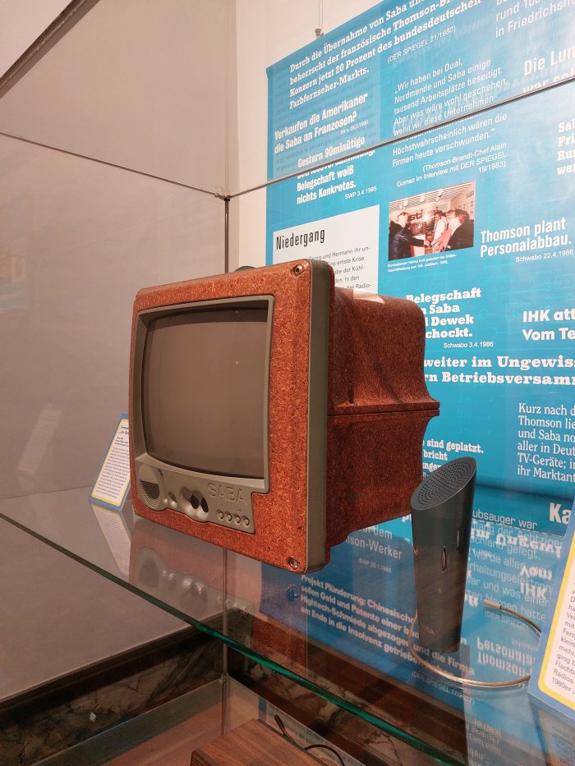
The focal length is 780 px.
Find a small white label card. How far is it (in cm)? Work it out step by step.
Pixel: (114, 470)
Edges: (106, 507), (126, 415)
Size in pixels = √((126 - 106)² + (507 - 415)²) = 94 px
True size ≈ 16.8 cm
Distance from the camera = focal length · true size / size in pixels = 780 · 16.8 / 94 = 139.4 cm
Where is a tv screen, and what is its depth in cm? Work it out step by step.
Pixel: (206, 390)
Edges: (206, 309), (208, 472)
Size in pixels = √((208 - 206)² + (472 - 309)²) = 163 px
True size ≈ 20.9 cm
Distance from the camera = focal length · true size / size in pixels = 780 · 20.9 / 163 = 100.0 cm
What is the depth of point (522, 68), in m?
1.058
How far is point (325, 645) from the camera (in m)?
0.800
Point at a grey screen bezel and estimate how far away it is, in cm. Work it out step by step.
Pixel: (138, 396)
Edges: (195, 301), (205, 520)
Size in pixels = √((205 - 195)² + (520 - 301)²) = 219 px
True size ≈ 30.1 cm
Distance from the camera = focal length · true size / size in pixels = 780 · 30.1 / 219 = 107.2 cm
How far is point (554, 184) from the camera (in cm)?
102.8
